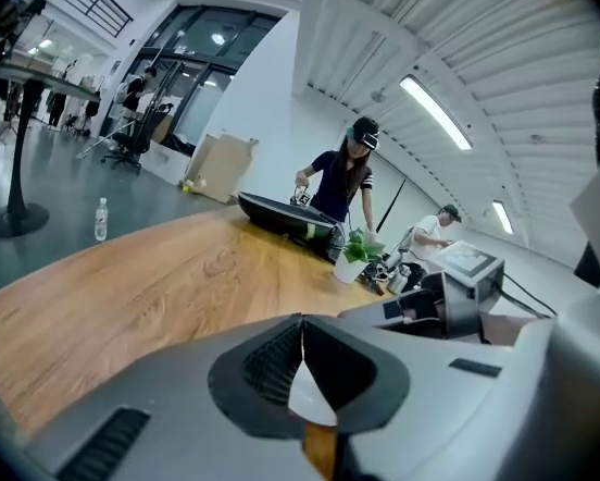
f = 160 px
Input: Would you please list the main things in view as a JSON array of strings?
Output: ["wooden table", "potted plant", "plastic bottle", "people", "office chair", "cardboard", "ceiling lights", "gripper"]
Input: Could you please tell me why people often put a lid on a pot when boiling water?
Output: A lid keeps heat in, so the water boils faster and uses less energy.
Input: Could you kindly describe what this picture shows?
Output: A wide-angle view over a gripper shows a wooden table with a potted plant and equipment on it, with a person in a black cap standing behind it and other people around a large white-walled room.
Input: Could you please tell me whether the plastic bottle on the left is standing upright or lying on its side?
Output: The bottle is standing upright.
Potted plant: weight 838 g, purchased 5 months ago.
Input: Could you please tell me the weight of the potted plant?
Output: The potted plant weighs 838 g.
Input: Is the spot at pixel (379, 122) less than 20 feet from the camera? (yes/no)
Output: Yes
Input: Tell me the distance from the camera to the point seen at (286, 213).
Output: About 2.0 feet
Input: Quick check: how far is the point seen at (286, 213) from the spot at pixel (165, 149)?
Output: About 10.2 feet
